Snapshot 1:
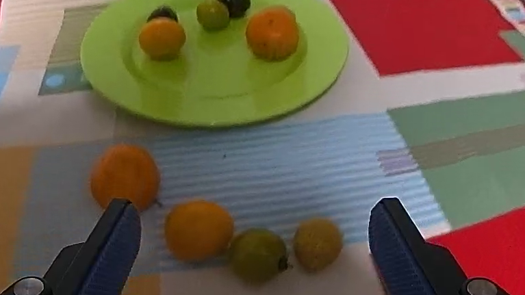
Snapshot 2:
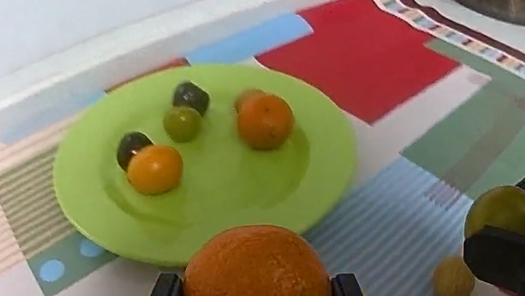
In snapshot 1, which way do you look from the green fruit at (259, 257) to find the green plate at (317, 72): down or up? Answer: Up
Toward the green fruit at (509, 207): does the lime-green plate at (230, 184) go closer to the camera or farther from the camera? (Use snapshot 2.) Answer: Closer
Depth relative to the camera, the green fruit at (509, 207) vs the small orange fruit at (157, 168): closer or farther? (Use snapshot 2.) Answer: Closer
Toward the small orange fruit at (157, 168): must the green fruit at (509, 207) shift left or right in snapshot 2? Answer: Left
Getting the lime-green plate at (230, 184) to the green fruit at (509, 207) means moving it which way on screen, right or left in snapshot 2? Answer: Right
